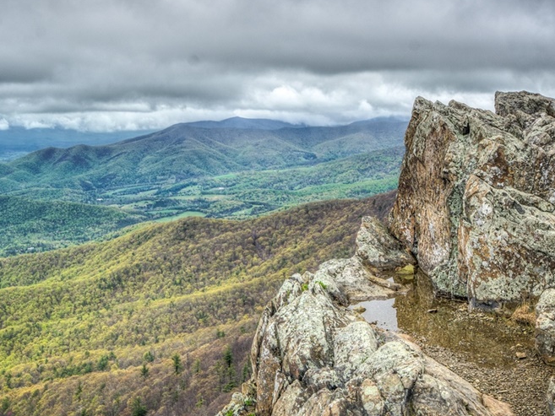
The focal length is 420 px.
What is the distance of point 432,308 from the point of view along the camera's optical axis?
23.2m

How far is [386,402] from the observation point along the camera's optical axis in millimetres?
14321

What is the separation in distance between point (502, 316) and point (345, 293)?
8.51 metres

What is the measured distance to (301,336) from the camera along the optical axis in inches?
742

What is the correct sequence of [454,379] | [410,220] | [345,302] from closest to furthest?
[454,379]
[345,302]
[410,220]

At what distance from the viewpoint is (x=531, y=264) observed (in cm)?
2077

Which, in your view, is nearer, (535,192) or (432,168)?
(535,192)

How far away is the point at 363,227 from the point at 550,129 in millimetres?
13076

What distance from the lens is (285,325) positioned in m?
20.2

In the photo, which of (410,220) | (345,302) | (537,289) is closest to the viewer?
(537,289)

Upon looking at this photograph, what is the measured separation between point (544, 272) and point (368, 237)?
11869 millimetres

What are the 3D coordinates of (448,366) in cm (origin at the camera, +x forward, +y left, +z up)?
(1806, -734, -684)

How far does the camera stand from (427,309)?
23.3m

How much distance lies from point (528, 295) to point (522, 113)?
16093mm

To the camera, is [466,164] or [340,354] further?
[466,164]

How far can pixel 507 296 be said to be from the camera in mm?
21059

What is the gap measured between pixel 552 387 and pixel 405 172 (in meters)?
20.8

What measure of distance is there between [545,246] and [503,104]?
1925 centimetres

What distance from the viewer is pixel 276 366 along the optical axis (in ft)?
63.5

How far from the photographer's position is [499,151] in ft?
79.8

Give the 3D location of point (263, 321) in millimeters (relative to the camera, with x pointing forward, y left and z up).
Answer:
(23334, 788, -6373)

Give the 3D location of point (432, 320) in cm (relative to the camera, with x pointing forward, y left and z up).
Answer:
(2212, -812, -592)
